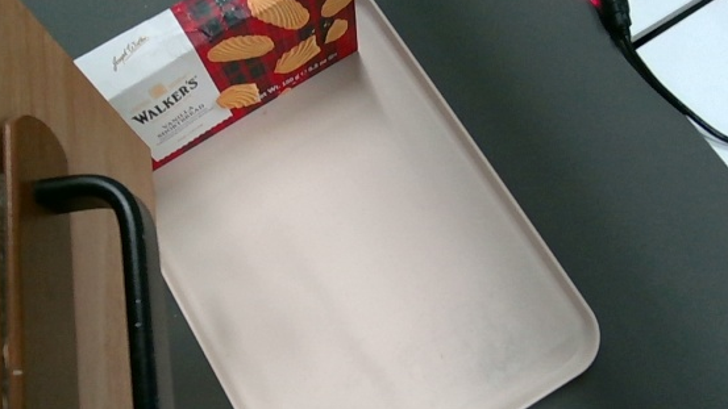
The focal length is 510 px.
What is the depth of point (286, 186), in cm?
42.2
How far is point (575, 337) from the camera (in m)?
0.39
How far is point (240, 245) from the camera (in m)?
0.41
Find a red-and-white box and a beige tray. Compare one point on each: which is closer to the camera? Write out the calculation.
Red-and-white box: pixel (194, 69), depth: about 35.3 cm
Beige tray: pixel (378, 307), depth: about 40.1 cm
Comparison: 35.3 < 40.1
Closer: red-and-white box
